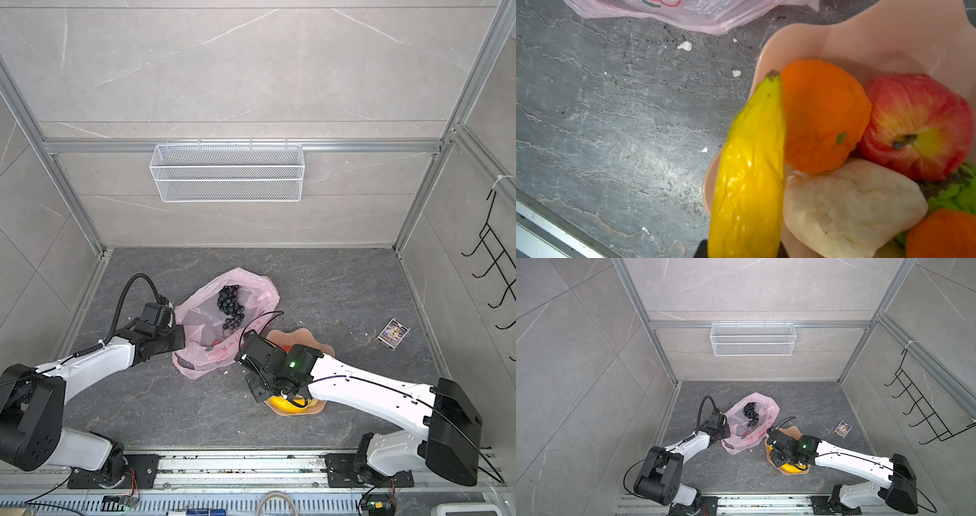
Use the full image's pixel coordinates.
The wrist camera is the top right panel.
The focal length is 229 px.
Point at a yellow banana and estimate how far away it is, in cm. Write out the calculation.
Pixel: (750, 181)
Endpoints: (714, 195), (782, 200)
Size in the image = √((782 - 714)² + (200 - 195)²) = 68 px
True size ≈ 2.4 cm
Depth = focal length × true size / size in the image = 229 × 2.4 / 68 = 8.1 cm
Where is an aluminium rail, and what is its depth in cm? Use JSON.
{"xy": [536, 235], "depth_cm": 22.1}
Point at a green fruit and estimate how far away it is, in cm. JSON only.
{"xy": [964, 195], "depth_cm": 13.8}
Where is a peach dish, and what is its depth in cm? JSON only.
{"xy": [926, 12], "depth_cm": 14.4}
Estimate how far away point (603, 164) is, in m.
0.216
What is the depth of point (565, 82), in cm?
21.5
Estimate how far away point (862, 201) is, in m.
0.135
